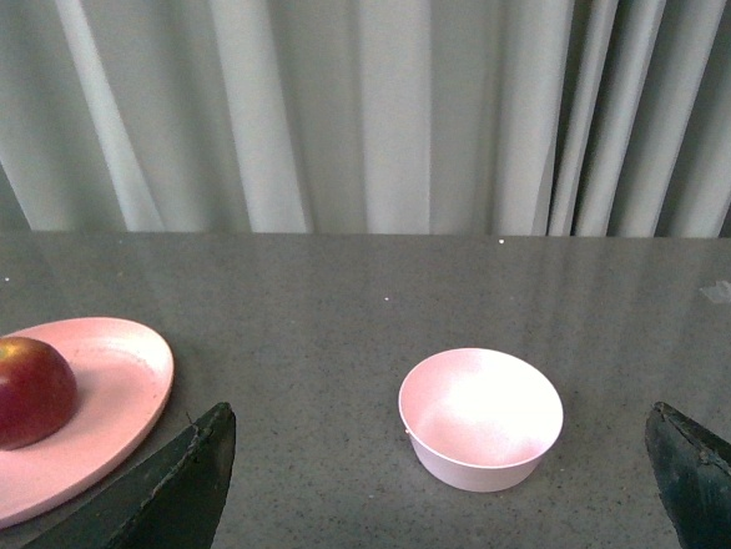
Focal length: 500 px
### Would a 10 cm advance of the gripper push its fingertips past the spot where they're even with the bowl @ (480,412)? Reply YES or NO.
NO

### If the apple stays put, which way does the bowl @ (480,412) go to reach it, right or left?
Left

